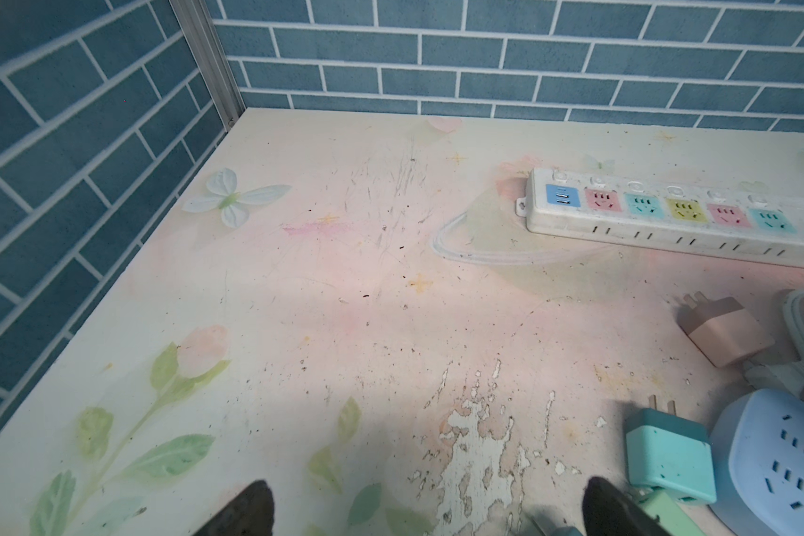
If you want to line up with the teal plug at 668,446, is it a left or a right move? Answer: That's right.
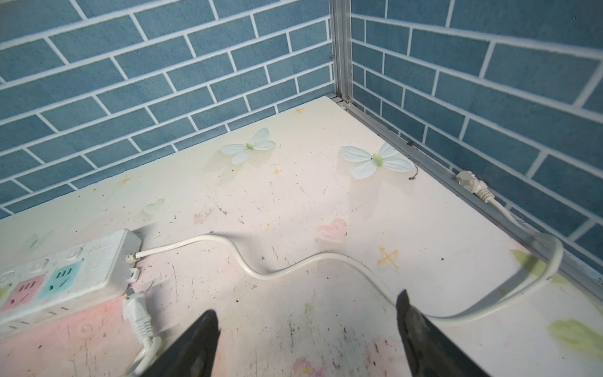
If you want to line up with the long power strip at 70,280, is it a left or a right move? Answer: That's left.
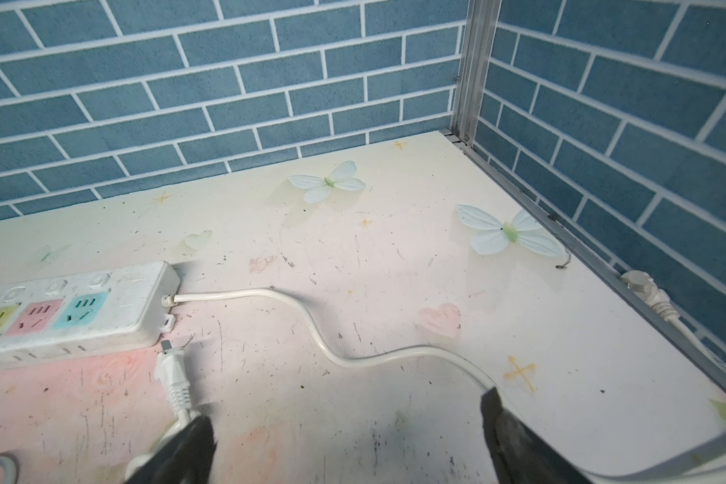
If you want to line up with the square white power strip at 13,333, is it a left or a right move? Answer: That's left.
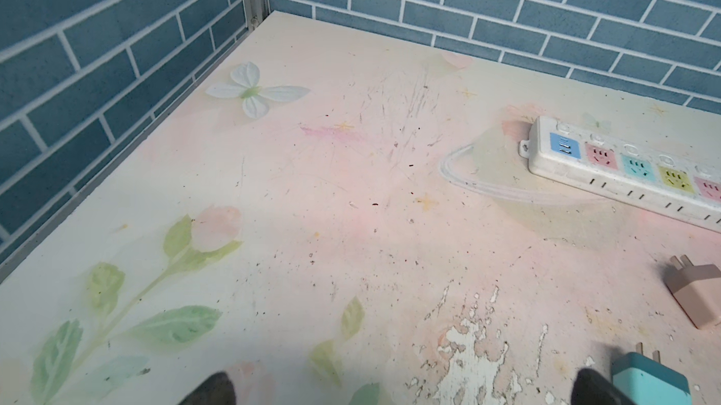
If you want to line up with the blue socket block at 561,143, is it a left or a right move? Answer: That's right.
